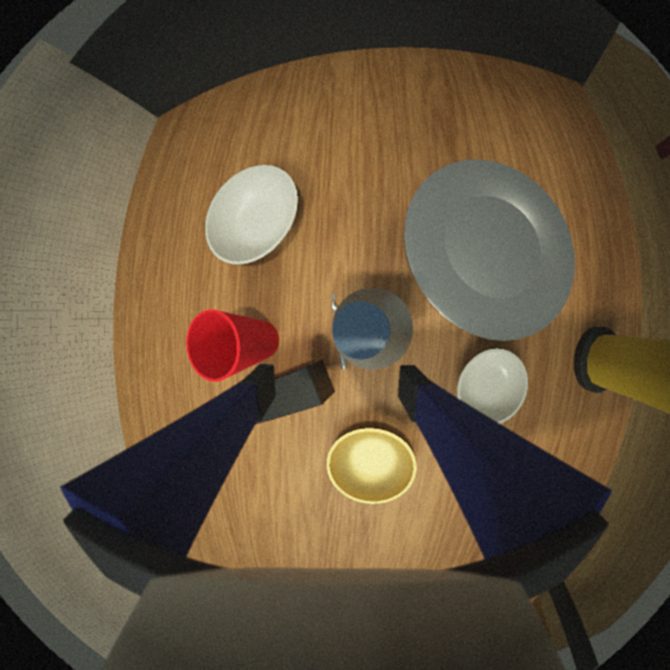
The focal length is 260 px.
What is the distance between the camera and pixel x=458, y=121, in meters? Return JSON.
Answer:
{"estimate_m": 0.269}
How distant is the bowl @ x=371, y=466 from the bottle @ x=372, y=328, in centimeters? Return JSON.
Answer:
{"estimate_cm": 25.9}
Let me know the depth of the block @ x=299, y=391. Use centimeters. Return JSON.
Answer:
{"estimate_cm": 28.0}
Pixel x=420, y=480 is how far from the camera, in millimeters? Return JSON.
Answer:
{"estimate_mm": 307}
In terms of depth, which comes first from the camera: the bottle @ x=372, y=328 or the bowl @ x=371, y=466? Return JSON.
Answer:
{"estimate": "bottle"}
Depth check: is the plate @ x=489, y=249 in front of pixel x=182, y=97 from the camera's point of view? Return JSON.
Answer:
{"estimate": true}
